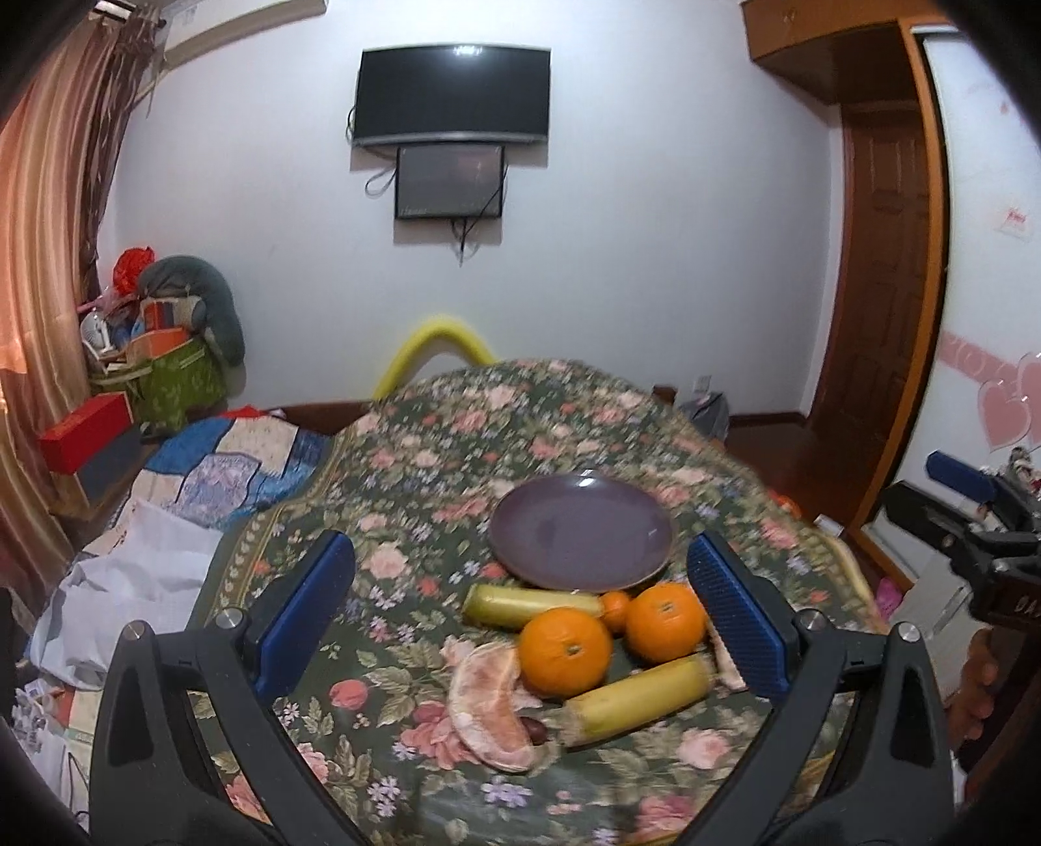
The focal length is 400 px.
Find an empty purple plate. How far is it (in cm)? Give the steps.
Location: (581, 534)
Edges: (488, 522), (674, 541)
Size in pixels = sqrt((674 - 488)**2 + (541 - 522)**2) = 187 px
Real size ~ 19.4 cm
Depth = focal length * real size / size in pixels = 400 * 19.4 / 187 = 41.5 cm
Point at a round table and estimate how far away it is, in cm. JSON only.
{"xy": [456, 443], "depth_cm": 65.7}
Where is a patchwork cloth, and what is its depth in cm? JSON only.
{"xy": [228, 469], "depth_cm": 74.4}
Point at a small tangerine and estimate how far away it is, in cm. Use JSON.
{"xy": [615, 609], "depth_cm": 28.9}
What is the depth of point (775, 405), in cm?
204.8
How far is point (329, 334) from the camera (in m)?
1.467
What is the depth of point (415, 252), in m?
1.402
